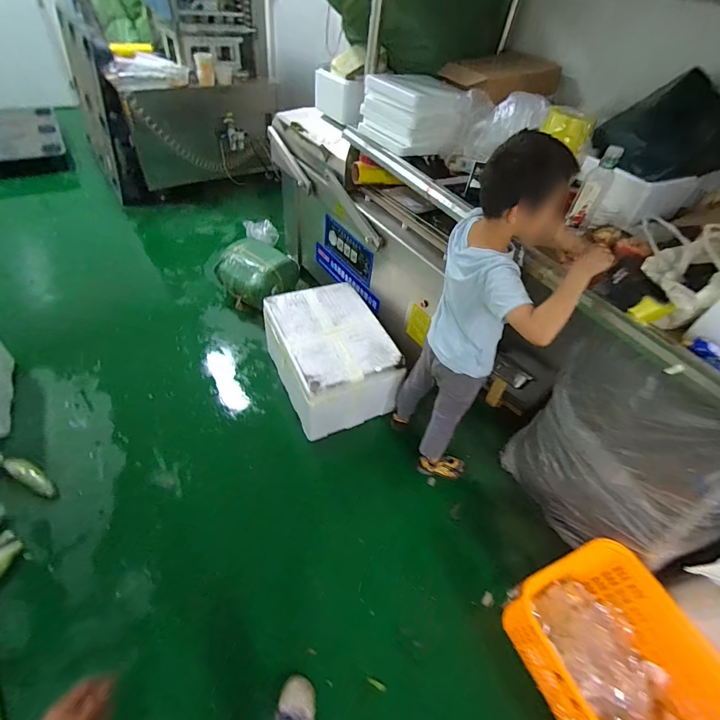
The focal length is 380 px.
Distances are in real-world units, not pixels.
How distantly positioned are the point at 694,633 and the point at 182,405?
6.509ft

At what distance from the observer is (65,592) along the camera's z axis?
3.769 feet

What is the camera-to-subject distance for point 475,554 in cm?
153.7

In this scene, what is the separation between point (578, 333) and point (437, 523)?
1.02 m

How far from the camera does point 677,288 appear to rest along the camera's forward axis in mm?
875

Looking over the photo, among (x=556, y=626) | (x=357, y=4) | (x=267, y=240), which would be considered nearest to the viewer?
(x=556, y=626)

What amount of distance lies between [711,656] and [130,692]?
5.577 ft

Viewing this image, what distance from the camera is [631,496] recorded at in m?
1.14

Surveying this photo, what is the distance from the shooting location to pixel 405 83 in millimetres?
1296

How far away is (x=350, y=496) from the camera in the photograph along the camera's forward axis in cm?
167.4

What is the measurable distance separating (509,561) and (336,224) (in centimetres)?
170.2

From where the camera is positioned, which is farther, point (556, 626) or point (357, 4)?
point (357, 4)

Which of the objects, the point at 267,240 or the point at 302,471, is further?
the point at 267,240

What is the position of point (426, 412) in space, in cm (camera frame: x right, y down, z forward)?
(28.3, 22.4, 159.6)

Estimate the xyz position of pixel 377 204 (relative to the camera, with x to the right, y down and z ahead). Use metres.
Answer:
(0.071, -0.642, 1.553)

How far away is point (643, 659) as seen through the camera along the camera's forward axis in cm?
117.1

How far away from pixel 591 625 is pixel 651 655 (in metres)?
0.20

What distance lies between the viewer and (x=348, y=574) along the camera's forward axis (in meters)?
1.35

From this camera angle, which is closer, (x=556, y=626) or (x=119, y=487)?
(x=556, y=626)

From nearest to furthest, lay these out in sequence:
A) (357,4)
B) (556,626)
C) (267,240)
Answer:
(556,626) → (357,4) → (267,240)

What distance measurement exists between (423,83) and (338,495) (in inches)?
64.20

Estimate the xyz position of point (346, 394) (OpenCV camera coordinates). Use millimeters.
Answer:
(-56, 148, 1612)

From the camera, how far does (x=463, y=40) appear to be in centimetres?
163.3
